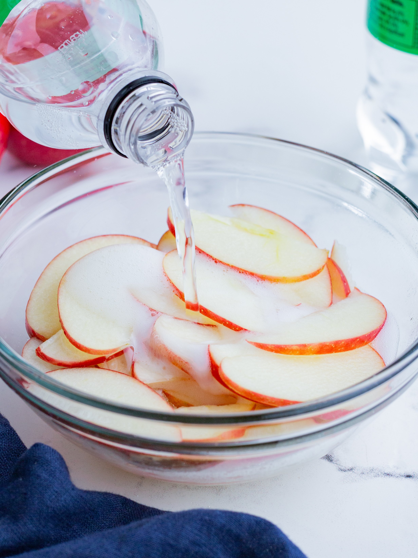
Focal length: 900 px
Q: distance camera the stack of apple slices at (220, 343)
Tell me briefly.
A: The depth of the stack of apple slices at (220, 343) is 400 millimeters.
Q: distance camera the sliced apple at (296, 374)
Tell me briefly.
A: The depth of the sliced apple at (296, 374) is 378 millimeters.
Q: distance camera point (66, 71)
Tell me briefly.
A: The depth of point (66, 71) is 397 millimeters.
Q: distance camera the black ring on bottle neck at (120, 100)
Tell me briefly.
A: The depth of the black ring on bottle neck at (120, 100) is 367 millimeters.
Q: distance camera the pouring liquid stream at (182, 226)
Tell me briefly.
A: The depth of the pouring liquid stream at (182, 226) is 423 millimeters.
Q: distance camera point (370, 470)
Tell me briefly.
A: The depth of point (370, 470) is 399 millimeters.
